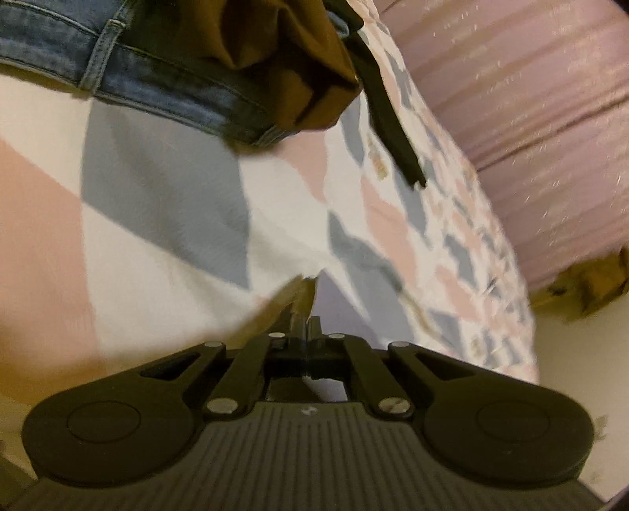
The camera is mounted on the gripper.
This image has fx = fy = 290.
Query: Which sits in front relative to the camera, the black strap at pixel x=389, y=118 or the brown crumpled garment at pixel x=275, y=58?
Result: The brown crumpled garment.
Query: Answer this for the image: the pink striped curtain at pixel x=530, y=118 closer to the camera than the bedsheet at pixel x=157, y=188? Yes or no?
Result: No.
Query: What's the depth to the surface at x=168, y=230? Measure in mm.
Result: 165 mm.
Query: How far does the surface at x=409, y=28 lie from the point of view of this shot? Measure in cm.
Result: 130 cm.
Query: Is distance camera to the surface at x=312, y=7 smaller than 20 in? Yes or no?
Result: Yes.
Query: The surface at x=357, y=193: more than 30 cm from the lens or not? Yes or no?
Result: Yes.
